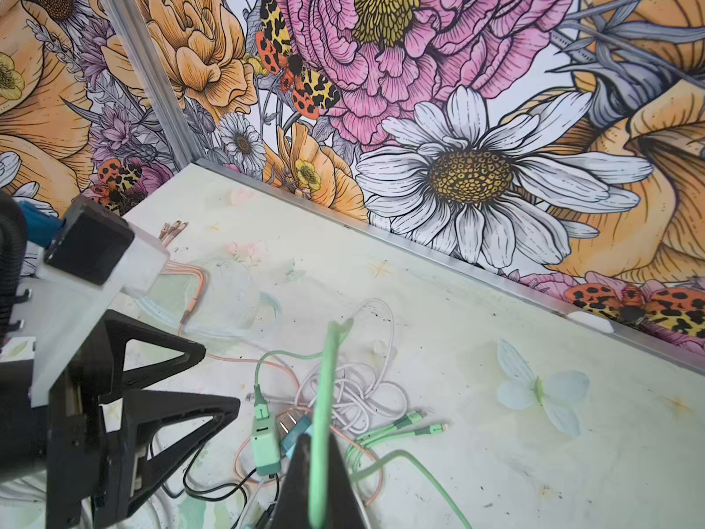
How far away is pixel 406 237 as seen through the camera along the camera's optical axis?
1.847ft

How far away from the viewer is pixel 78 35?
1.542 ft

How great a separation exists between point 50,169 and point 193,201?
245mm

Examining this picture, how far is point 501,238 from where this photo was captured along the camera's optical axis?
470mm

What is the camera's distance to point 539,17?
0.994 feet

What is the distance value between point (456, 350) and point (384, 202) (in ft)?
0.838

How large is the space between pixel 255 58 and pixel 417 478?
0.590 meters

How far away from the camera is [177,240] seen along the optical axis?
0.532 meters

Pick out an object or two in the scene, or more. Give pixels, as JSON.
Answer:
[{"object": "raised green cable", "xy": [324, 389]}]

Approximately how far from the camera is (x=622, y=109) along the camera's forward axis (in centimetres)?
31.8

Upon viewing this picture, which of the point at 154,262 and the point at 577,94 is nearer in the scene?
the point at 154,262

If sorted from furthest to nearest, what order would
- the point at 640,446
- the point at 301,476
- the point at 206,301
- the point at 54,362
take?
the point at 206,301 > the point at 640,446 > the point at 54,362 > the point at 301,476

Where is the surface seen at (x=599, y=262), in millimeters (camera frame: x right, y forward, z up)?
(312, 424, 0)

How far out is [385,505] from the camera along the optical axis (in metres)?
0.310

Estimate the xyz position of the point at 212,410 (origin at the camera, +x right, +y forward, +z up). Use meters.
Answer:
(-0.092, 0.178, -0.089)

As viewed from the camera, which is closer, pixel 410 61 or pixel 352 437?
pixel 352 437

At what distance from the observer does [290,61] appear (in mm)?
444

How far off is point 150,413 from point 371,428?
0.274 metres
